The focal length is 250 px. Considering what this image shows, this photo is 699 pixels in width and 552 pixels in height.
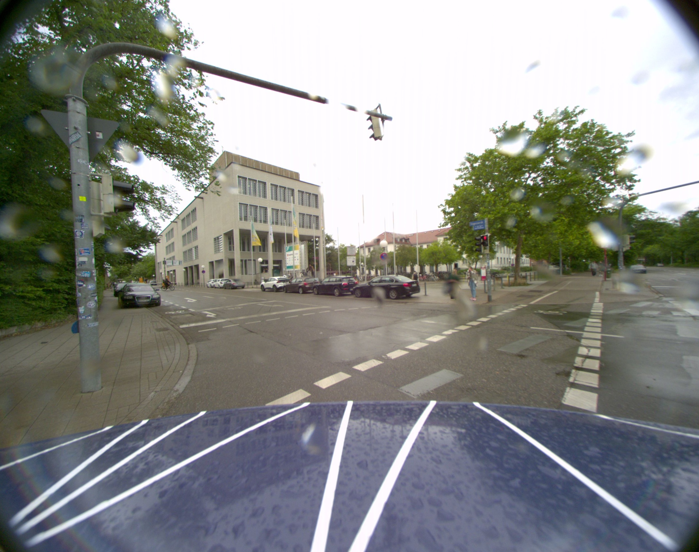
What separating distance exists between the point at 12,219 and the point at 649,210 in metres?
93.1

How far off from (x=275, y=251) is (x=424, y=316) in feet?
143

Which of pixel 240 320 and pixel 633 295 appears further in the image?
pixel 633 295

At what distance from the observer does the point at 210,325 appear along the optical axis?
358 inches

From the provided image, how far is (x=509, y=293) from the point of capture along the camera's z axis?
546 inches

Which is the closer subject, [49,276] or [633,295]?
[49,276]

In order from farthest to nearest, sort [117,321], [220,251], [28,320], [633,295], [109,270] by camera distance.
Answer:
[220,251]
[109,270]
[633,295]
[117,321]
[28,320]

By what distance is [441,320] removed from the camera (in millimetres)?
7897

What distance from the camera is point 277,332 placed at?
24.7 ft

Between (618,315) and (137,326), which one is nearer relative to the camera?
(618,315)

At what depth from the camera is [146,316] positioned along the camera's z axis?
11.9m

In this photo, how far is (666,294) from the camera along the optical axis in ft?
40.2

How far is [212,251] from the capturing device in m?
46.2

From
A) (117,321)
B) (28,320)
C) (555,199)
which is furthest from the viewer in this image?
(555,199)

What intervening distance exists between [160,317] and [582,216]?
25.3 m

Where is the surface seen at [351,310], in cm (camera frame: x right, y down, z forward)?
(1, 138, 1073)

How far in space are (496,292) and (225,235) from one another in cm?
4093

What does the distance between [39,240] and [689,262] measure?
5243 inches

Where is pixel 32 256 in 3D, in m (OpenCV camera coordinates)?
(-11.03, -0.75, 8.51)

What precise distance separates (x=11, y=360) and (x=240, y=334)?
15.4ft

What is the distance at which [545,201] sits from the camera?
15.0 meters

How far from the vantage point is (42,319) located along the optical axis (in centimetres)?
844

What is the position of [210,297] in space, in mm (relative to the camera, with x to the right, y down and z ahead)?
(-12145, 1612, 21264)
